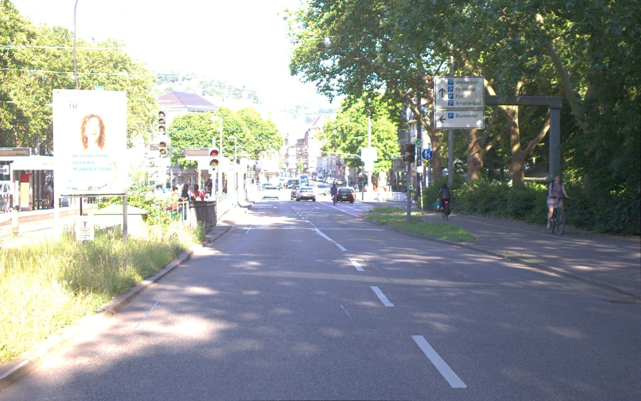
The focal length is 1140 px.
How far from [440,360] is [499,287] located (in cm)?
817

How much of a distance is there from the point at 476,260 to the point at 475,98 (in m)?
19.1

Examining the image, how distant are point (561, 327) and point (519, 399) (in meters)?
4.55

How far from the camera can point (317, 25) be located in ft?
202

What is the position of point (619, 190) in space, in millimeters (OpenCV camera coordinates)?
(8742, -171, 33172)

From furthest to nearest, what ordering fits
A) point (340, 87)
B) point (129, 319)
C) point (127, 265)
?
point (340, 87) > point (127, 265) > point (129, 319)

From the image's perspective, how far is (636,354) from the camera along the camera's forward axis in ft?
35.3

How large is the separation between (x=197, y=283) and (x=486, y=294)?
14.5ft

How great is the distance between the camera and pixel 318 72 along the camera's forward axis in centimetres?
6211

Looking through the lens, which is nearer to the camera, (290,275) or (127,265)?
(127,265)

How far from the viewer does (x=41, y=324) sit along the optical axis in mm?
11217

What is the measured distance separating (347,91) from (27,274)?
172 ft

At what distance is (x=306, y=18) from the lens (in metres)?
72.5

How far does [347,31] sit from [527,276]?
114 ft

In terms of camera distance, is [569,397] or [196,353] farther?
[196,353]

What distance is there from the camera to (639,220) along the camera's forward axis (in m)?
32.3

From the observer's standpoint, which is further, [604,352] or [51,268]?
[51,268]

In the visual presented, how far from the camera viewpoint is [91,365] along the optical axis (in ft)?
32.4

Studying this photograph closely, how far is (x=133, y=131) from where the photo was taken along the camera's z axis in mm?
21686

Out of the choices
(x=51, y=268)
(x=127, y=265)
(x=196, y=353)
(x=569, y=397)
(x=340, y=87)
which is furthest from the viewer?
(x=340, y=87)

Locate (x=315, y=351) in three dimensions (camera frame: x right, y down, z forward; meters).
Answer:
(-0.02, 1.43, 10.62)

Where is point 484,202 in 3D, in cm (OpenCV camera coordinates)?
(797, 29, 5477)

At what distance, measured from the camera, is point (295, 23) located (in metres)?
73.3
